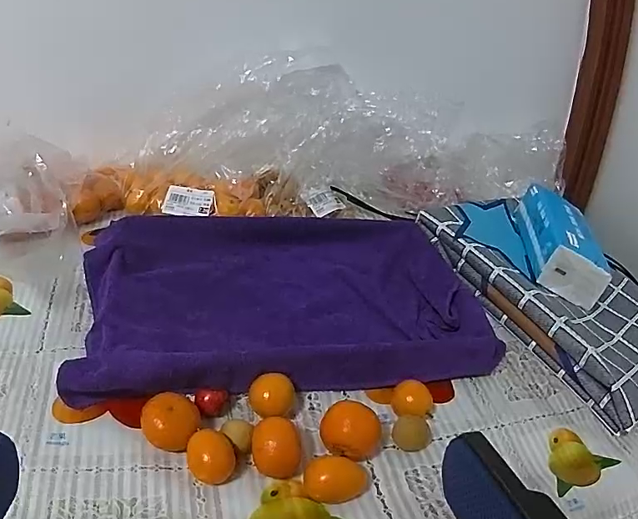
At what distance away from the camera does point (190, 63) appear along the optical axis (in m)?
0.606

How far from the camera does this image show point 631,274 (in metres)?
0.745

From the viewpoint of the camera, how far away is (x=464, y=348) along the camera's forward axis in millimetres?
427

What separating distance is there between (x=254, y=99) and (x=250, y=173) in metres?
0.098

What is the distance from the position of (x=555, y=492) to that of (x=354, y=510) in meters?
0.164

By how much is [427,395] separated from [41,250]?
0.414m

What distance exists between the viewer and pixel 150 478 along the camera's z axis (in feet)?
1.004

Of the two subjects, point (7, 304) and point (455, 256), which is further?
point (455, 256)

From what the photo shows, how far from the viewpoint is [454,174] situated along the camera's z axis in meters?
0.721

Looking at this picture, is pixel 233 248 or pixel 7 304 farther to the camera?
pixel 233 248

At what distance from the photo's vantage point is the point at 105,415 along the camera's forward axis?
1.115 feet

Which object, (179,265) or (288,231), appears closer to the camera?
(179,265)

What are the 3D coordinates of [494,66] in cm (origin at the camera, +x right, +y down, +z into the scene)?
(28.0, -29.5, 72.2)

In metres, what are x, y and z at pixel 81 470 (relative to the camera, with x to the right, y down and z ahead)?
(-0.157, 0.143, 0.298)

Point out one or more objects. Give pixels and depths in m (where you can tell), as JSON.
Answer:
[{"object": "small red fruit", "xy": [213, 400], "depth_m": 0.356}, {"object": "blue tissue pack", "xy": [561, 236], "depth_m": 0.533}, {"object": "purple towel", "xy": [282, 307], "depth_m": 0.478}, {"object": "checked cloth", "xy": [590, 328]}]

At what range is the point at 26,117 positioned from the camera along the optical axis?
571 mm

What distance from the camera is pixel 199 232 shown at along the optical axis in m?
0.529

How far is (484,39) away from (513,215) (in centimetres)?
26.7
